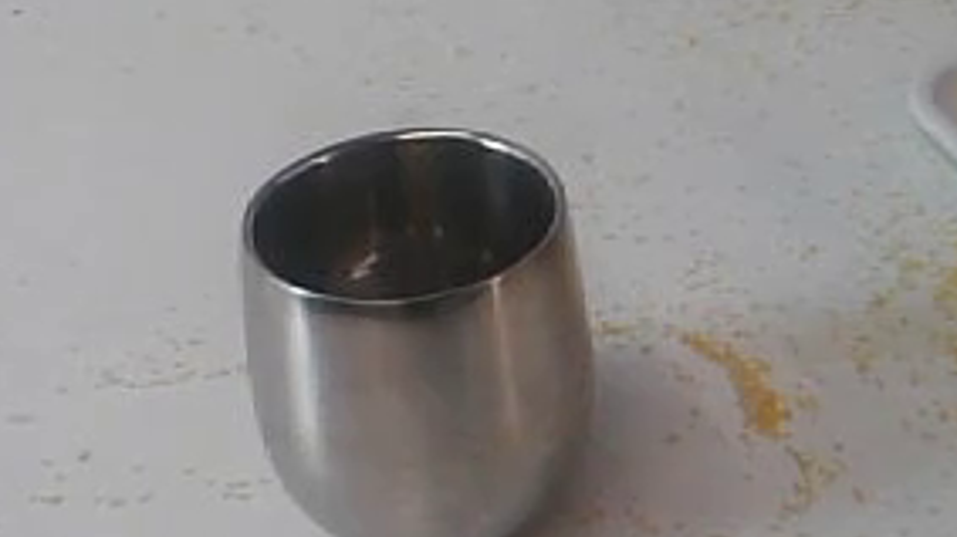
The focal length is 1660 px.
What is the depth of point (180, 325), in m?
0.439
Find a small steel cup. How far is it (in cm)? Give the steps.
Location: (410, 265)
Edges: (252, 373), (586, 317)
Size in the image = √((586 - 252)² + (373 - 317)²) = 339 px
Physical size ≈ 6.8 cm
Depth = focal length × physical size / size in the image = 1660 × 6.8 / 339 = 33.3 cm
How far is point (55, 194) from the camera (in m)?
0.504
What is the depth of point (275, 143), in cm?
51.3
